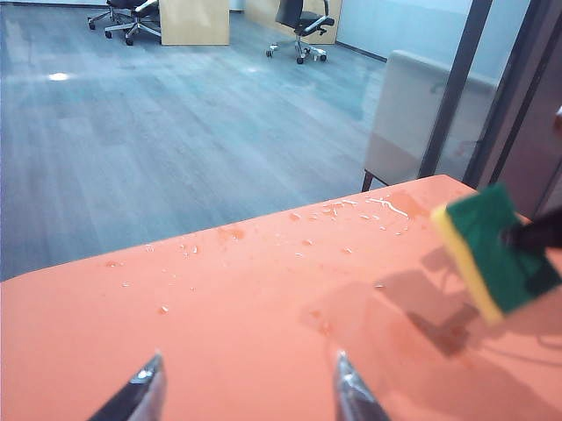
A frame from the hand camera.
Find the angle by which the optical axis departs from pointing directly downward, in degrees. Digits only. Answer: 59
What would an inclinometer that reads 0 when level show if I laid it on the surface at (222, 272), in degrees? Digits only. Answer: 0
